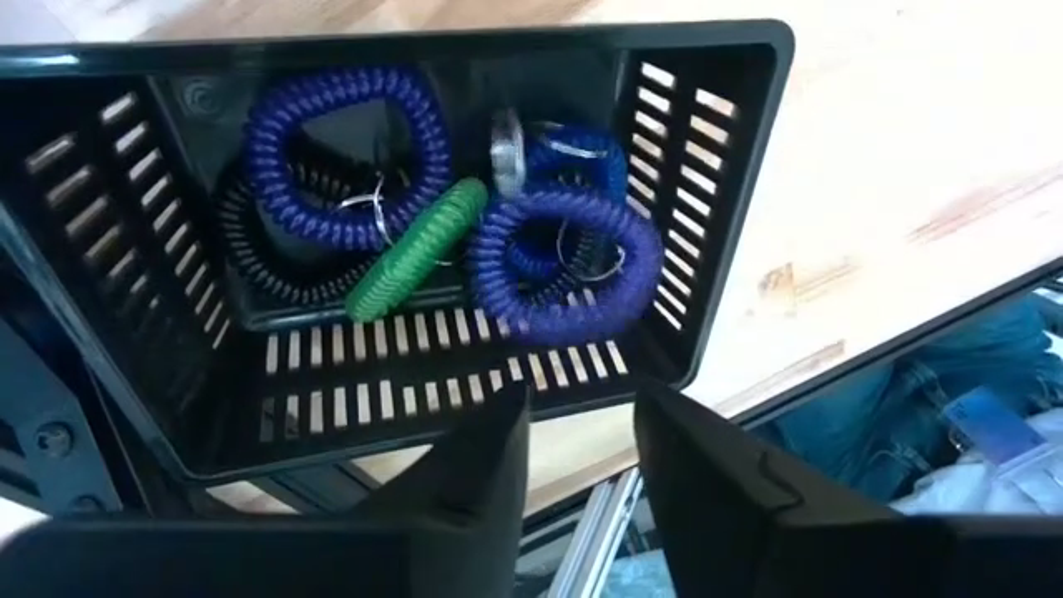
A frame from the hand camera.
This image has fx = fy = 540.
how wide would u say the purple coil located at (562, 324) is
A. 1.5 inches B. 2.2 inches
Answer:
B. 2.2 inches
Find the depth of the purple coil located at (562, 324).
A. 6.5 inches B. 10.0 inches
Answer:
A. 6.5 inches
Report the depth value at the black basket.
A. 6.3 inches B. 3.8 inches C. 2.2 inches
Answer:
A. 6.3 inches
